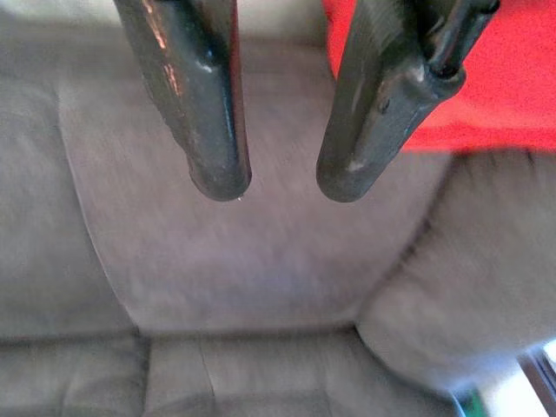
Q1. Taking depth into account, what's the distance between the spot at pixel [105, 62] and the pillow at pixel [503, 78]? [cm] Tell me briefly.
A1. Around 43.2 centimetres.

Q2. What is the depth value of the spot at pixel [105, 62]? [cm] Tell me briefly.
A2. 42.5 centimetres from the camera.

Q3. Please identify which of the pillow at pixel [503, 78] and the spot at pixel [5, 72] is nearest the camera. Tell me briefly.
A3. The closer one is the pillow at pixel [503, 78].

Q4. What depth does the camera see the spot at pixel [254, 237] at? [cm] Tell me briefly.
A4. 47.9 centimetres from the camera.

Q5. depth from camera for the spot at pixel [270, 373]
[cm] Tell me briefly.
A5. 70.9 centimetres.

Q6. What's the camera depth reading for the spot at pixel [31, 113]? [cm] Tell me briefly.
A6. It's roughly 39.2 centimetres from the lens.

